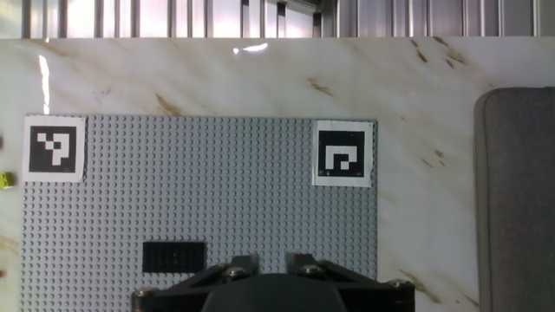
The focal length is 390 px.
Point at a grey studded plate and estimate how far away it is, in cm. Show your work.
Location: (195, 178)
Edges: (24, 213), (375, 213)
Span in pixels = 375 - 24 = 351 px
Real span: about 37.7 cm
Depth = focal length * real span / span in pixels = 390 * 37.7 / 351 = 41.9 cm
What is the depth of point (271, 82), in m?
0.429
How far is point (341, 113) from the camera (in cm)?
42.8
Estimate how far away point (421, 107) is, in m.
0.428
